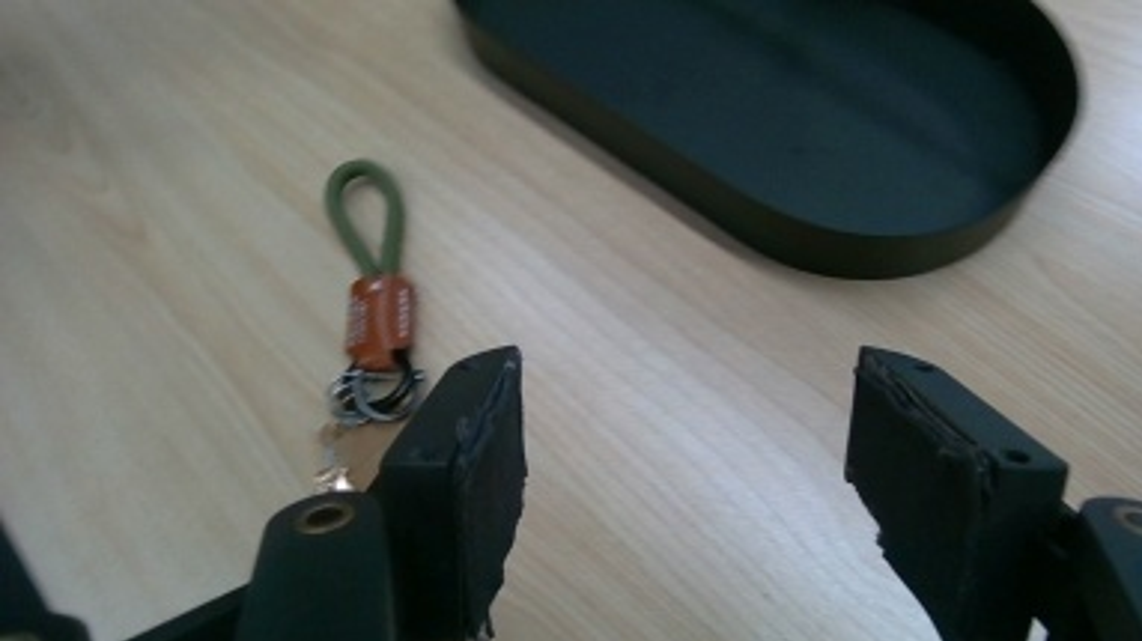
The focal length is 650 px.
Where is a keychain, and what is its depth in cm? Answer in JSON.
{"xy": [374, 392], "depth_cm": 23.5}
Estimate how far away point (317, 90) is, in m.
0.316
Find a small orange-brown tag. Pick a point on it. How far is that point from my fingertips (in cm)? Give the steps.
Where the fingertips would meet: at (682, 395), depth: about 11.2 cm
Small orange-brown tag: at (383, 296), depth: about 24.8 cm
Ahead = object depth - fingertip depth = 24.8 - 11.2 = 13.6 cm
Right of the fingertips: about -10.4 cm
Down from the fingertips: about -3.0 cm
Total distance = sqrt(ahead^2 + right^2 + down^2) = sqrt(13.6^2 + (-10.4)^2 + (-3.0)^2) = 17.4 cm
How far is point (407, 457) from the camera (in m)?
0.069
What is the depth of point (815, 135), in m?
0.275
